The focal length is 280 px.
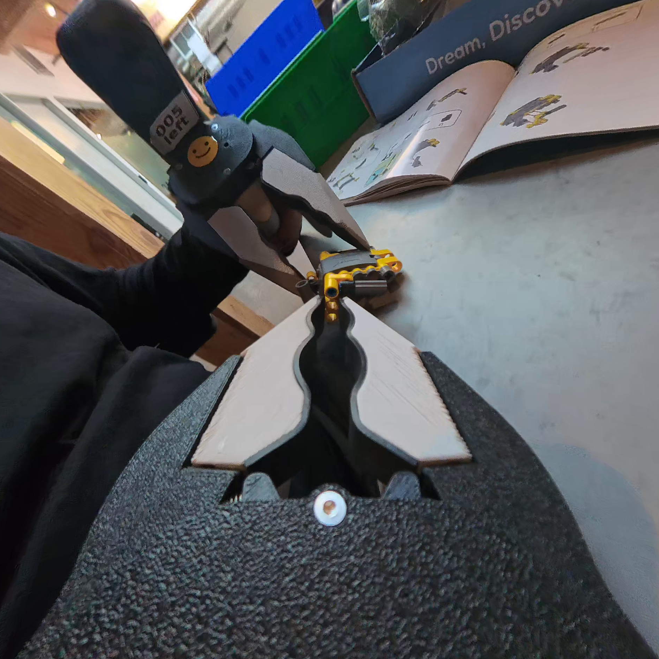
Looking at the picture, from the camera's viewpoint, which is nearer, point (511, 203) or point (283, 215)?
point (511, 203)

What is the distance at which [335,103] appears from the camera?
368 millimetres

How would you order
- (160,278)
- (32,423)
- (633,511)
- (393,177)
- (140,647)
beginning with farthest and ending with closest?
(160,278), (393,177), (32,423), (633,511), (140,647)

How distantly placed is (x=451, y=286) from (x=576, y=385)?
0.229ft

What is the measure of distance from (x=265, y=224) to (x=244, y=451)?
218 mm

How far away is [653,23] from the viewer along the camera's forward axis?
152 millimetres

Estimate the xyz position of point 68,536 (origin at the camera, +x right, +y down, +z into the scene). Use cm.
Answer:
(-10.4, 8.2, 11.4)

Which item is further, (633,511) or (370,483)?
(370,483)

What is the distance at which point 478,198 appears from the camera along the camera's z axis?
6.72 inches

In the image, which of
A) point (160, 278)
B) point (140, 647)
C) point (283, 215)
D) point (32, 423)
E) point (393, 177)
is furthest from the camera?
point (160, 278)

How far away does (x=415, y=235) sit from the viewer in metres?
0.19

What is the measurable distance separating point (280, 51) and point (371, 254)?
70.3 centimetres

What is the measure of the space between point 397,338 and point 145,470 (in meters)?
0.08

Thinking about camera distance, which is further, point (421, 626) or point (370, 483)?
point (370, 483)

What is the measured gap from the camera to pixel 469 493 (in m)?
0.06

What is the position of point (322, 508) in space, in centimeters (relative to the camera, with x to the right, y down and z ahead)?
(-0.1, 3.3, 5.3)

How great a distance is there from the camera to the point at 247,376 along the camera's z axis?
0.09m

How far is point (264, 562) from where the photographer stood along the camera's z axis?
0.148ft

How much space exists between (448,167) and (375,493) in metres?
0.21

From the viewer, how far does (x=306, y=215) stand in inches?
8.88

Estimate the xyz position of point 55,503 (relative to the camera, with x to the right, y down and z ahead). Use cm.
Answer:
(-11.3, 7.2, 11.9)

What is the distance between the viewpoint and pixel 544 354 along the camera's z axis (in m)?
0.10

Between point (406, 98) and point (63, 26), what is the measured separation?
0.29 metres
